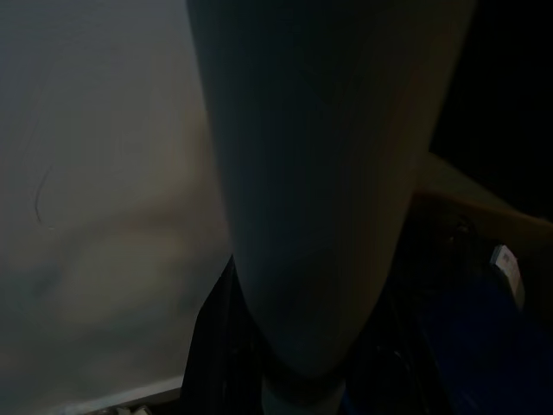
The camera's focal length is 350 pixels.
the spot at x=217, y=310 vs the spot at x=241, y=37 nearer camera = spot at x=241, y=37
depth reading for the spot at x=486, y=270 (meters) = 0.655
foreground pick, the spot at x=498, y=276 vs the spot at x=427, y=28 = spot at x=427, y=28
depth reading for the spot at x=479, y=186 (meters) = 0.938
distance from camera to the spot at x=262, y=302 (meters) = 0.064
